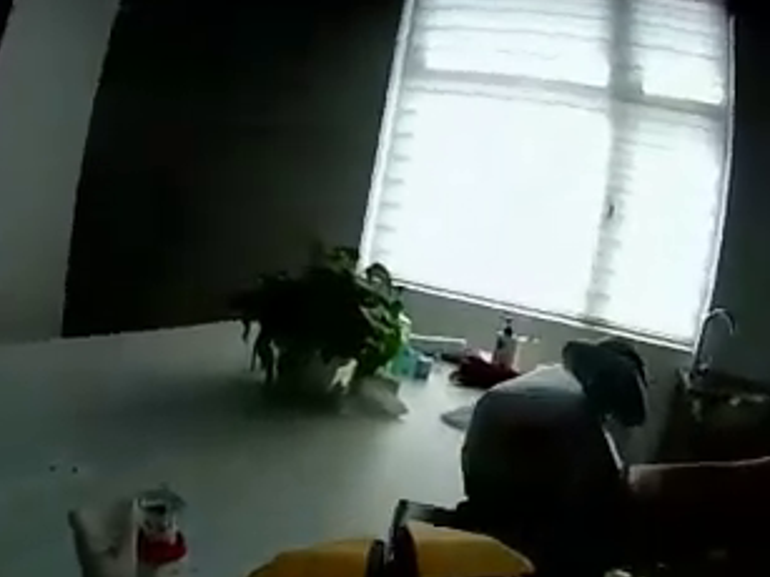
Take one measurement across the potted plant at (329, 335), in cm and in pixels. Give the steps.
True size: about 27.7 cm
Endpoints: (301, 270), (348, 379)
Size in the image = sqrt((348 - 301)^2 + (379 - 270)^2) = 119 px
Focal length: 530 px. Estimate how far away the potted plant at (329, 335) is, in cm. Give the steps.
Distance = focal length * true size / size in the image = 530 * 27.7 / 119 = 123.4 cm
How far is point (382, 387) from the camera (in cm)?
120.4
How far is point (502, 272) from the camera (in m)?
2.52
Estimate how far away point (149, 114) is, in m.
3.43
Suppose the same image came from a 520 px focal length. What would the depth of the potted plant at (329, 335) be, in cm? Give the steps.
Distance = focal length * true size / size in the image = 520 * 27.7 / 119 = 121.0 cm
